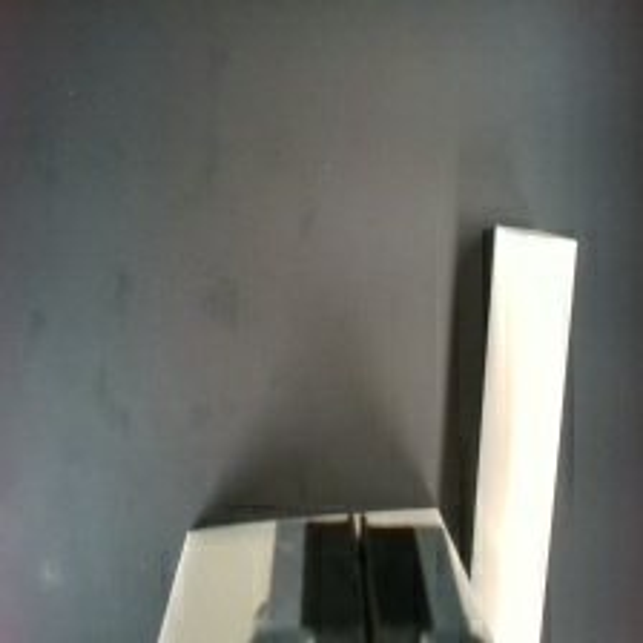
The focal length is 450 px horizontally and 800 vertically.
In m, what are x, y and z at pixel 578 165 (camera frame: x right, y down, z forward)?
(0.116, -0.039, 0.210)

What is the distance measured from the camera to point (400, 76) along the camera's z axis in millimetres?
199

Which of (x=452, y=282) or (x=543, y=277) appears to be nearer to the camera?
(x=543, y=277)

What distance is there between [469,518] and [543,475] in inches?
1.62

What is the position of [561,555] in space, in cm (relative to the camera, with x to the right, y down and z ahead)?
(11.8, 6.8, 22.9)

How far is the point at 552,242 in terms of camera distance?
0.183m

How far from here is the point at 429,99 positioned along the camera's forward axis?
201 millimetres

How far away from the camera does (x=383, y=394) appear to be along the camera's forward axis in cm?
21.3

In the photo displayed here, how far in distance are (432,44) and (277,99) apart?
0.069 metres

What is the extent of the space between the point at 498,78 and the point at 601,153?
0.054m

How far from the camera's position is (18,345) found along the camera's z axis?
0.197 m

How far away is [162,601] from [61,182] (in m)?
0.114

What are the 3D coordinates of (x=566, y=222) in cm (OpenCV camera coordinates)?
(11.2, -2.5, 21.2)

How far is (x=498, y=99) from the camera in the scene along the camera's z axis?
0.204 metres

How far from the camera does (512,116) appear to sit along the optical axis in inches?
8.07

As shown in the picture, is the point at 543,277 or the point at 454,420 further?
the point at 454,420

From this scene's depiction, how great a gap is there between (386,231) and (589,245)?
0.318ft

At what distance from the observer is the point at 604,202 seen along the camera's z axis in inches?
8.36

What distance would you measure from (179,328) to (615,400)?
0.687 ft

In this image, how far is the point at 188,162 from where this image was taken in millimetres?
196
